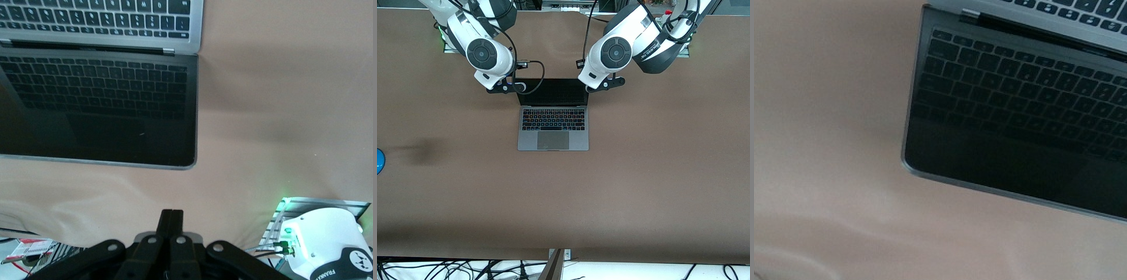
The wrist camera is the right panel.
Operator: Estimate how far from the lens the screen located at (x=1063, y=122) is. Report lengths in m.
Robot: It's about 0.252 m away.
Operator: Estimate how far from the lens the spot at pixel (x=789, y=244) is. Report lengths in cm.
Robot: Somewhere near 50.6 cm.
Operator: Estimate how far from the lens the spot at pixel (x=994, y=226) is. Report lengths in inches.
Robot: Around 19.3 in.
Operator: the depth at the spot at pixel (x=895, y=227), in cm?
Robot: It's roughly 49.0 cm from the lens.
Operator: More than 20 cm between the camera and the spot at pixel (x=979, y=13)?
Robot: yep
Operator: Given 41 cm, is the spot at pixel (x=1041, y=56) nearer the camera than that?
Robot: yep
